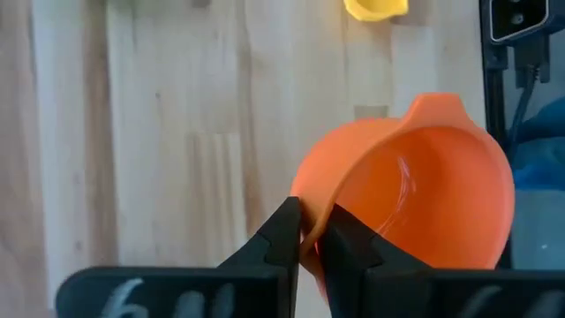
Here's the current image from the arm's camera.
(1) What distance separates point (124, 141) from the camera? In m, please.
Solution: 0.201 m.
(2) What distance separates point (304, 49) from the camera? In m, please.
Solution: 0.231 m.
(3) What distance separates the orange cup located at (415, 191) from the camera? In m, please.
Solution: 0.137 m.
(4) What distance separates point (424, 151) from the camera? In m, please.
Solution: 0.125 m.
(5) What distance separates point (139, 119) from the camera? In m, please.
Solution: 0.203 m.
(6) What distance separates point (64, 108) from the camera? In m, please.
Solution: 0.193 m.
